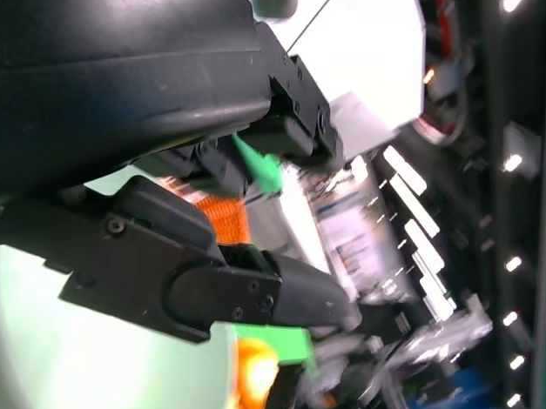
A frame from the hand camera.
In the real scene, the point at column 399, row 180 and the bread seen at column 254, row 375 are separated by 5.29 m, point to point.
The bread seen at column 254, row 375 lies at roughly 0.35 m from the camera.
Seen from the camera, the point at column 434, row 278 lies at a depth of 5.39 m.
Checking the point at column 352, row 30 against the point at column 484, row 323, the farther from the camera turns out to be the point at column 484, row 323.
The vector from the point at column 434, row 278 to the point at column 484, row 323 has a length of 3.36 m.
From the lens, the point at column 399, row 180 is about 5.23 m away.
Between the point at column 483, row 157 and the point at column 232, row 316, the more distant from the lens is the point at column 483, row 157.
